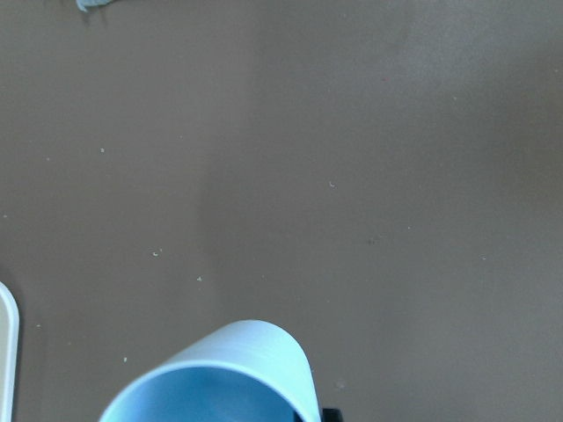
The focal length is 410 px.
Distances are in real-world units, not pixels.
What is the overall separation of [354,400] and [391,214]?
120mm

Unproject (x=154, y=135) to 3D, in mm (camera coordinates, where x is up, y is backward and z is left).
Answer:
(52, -285, 90)

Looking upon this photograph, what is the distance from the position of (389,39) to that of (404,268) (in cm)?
14.6

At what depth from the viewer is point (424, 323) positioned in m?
0.250

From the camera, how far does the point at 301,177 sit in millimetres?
266

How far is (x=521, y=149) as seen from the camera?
0.244m

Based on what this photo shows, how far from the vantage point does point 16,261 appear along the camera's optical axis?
0.988ft

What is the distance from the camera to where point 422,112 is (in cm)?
25.4

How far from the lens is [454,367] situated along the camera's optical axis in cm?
24.7

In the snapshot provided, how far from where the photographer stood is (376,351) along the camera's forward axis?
254 mm

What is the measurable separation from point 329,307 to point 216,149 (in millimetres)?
128

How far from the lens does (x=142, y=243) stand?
28.4 centimetres

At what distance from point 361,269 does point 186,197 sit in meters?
0.126

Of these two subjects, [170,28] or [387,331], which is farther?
[170,28]

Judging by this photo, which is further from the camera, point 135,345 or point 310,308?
point 135,345

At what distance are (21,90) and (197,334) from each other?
0.224 metres

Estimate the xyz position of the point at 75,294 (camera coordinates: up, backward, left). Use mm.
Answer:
(-61, -292, 149)

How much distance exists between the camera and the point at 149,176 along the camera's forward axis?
0.284 metres

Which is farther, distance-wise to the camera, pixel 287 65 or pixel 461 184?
pixel 287 65

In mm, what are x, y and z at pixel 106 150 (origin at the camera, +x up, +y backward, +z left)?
(42, -291, 126)

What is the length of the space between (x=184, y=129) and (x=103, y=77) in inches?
2.90
